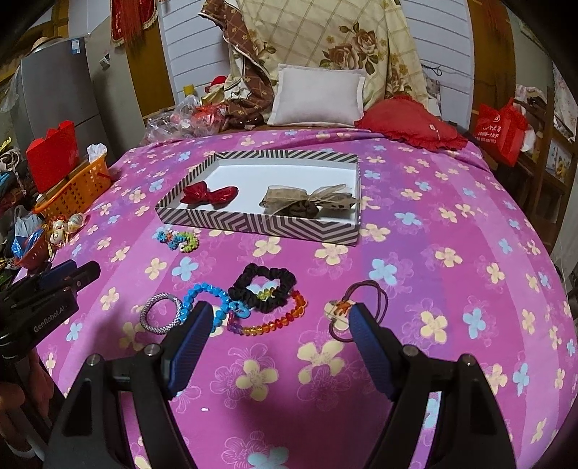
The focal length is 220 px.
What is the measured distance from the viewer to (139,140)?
133.4 cm

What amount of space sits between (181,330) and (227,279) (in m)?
0.176

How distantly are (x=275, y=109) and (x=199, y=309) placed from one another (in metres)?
0.983

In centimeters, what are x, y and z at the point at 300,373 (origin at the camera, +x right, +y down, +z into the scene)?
(1.9, 11.2, 17.2)

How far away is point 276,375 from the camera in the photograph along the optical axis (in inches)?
6.84

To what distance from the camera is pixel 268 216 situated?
0.277m

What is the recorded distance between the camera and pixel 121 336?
20.7cm

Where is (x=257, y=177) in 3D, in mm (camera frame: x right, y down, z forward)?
(-44, -141, 431)

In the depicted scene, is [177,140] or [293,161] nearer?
[293,161]

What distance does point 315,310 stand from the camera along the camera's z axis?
0.714ft

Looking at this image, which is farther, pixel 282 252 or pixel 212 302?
pixel 282 252

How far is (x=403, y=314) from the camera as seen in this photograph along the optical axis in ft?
0.648

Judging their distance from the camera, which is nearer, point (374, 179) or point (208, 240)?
point (208, 240)

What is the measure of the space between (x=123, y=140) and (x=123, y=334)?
188.1 centimetres

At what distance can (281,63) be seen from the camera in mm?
813

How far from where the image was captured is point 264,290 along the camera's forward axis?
236mm

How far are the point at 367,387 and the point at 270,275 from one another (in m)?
0.158

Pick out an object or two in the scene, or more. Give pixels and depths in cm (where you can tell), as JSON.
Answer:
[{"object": "small multicoloured flower bracelet", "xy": [179, 240]}, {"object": "striped tray", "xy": [253, 226], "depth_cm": 29.8}, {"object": "orange basket", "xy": [78, 188]}, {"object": "silver beaded bangle", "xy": [161, 314]}, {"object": "purple hair tie", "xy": [384, 299]}, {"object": "white pillow", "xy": [318, 96], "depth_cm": 77.0}]
